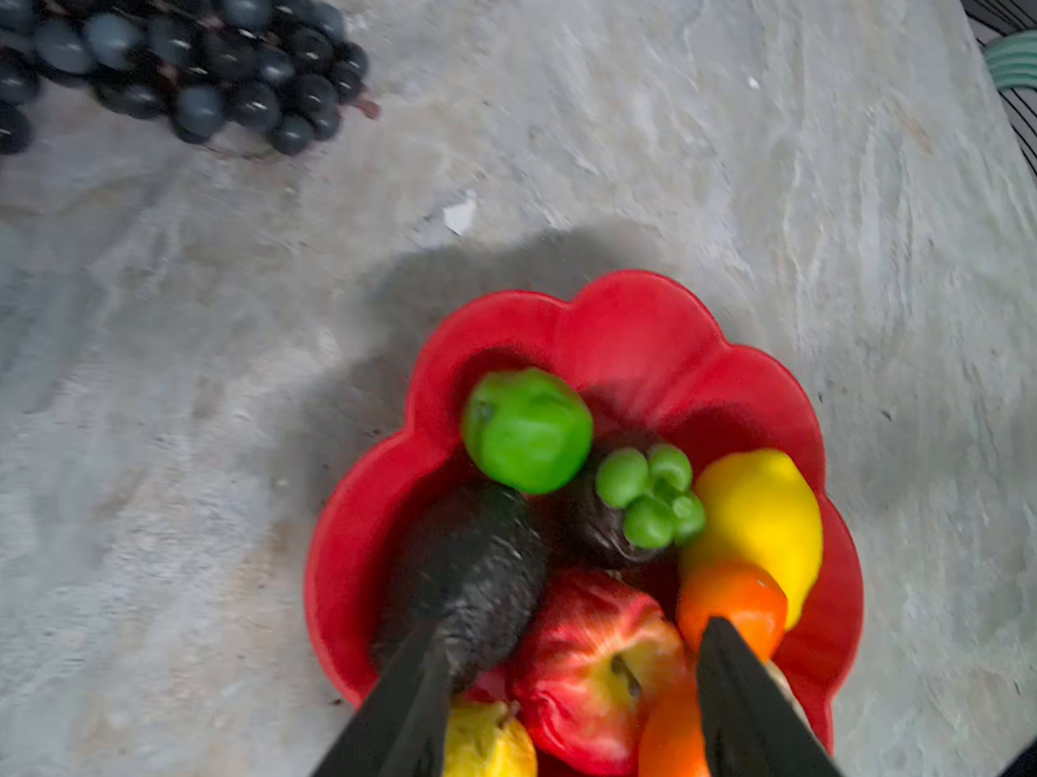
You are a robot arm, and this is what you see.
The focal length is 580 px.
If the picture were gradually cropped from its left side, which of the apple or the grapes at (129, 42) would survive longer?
The apple.
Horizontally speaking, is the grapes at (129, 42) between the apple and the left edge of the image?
Yes.
